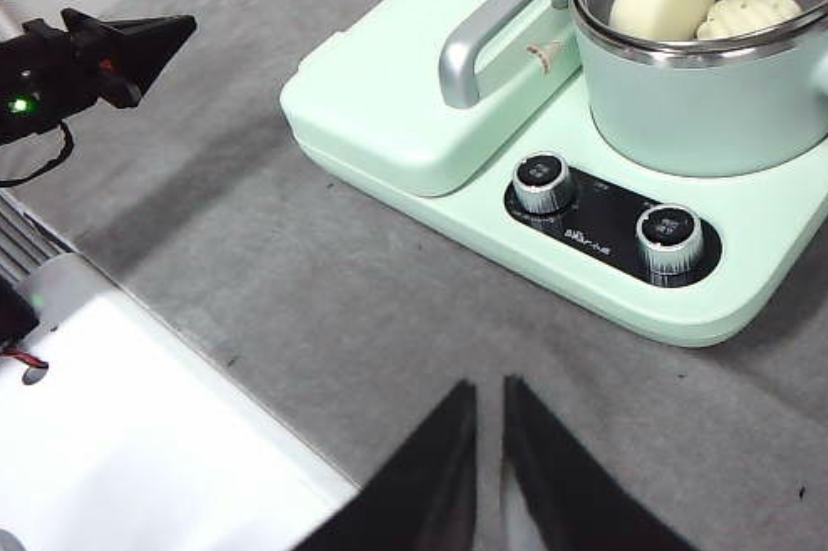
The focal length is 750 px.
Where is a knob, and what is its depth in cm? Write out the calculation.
Pixel: (545, 188)
Endpoints: (533, 154), (552, 211)
Apparent span = √((552 - 533)² + (211 - 154)²) = 60 px
Actual span ≈ 3.7 cm
Distance from the camera = focal length · actual span / apparent span = 750 · 3.7 / 60 = 46.2 cm
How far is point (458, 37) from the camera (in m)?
0.45
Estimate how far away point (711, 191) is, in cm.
42.1
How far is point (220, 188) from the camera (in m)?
0.61
